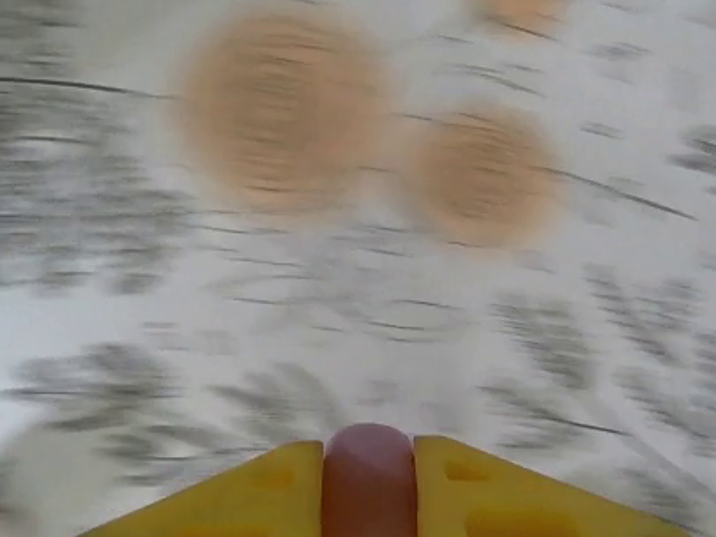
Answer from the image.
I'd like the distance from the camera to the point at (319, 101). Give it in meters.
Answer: 0.136 m
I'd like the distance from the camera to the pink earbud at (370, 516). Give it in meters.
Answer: 0.090 m
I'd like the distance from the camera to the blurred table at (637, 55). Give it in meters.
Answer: 0.138 m
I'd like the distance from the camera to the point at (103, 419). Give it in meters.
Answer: 0.140 m
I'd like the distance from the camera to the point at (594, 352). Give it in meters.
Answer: 0.143 m
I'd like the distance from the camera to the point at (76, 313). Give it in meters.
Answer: 0.138 m
